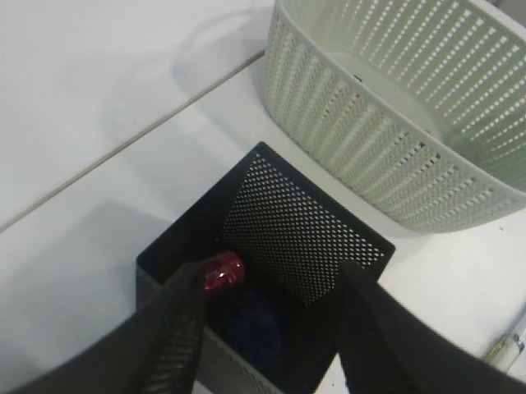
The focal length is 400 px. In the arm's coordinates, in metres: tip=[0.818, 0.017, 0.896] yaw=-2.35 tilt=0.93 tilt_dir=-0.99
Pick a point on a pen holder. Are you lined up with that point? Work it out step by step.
Pen holder: at (296, 226)
Where the gripper would land if it went straight down: (205, 351)
Error right in the image ≈ 0.027 m
Error up in the image ≈ 0.045 m
Image right, in the arm's axes = (cos(yaw), sin(yaw)) = (cos(-2.35), sin(-2.35)) = (-0.703, -0.711)
Image up, in the arm's axes = (-sin(yaw), cos(yaw)) = (0.711, -0.703)
Move = error right * image right + error up * image up = 0.027 * (-0.703, -0.711) + 0.045 * (0.711, -0.703) = (0.013, -0.051) m
Target = tip + move = (0.818, 0.017) + (0.013, -0.051) = (0.831, -0.034) m
Distance to move = sqrt(0.013^2 + (-0.051)^2) = 0.053 m
Lined up (within 0.02 m)? 0.053 >= 0.02, so no
